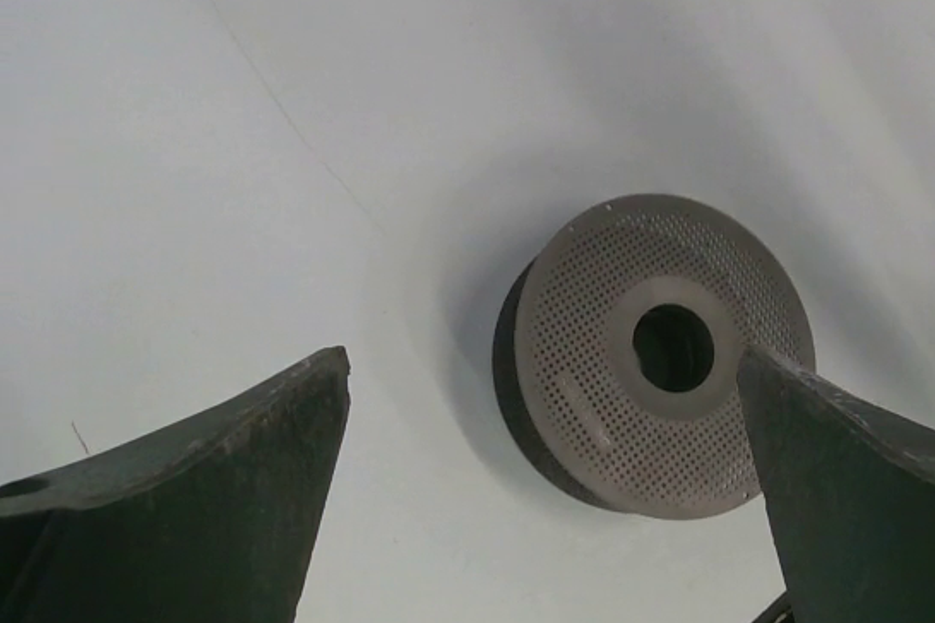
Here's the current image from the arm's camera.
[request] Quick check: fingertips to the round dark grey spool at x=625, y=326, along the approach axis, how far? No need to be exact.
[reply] 6 inches
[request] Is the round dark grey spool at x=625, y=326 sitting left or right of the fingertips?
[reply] right
